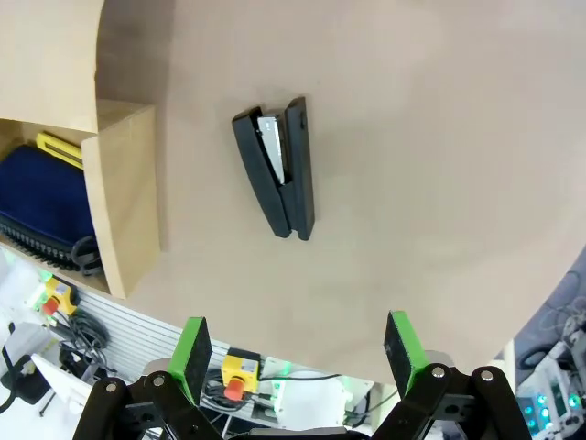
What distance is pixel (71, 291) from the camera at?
Approx. 69.3 cm.

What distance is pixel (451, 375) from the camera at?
Approx. 9.3 cm.

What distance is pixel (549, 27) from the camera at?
Approx. 17.3 cm.

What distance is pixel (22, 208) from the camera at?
Approx. 27.2 cm.

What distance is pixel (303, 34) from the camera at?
Approx. 22.6 cm.

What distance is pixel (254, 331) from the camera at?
Approx. 43.1 cm.

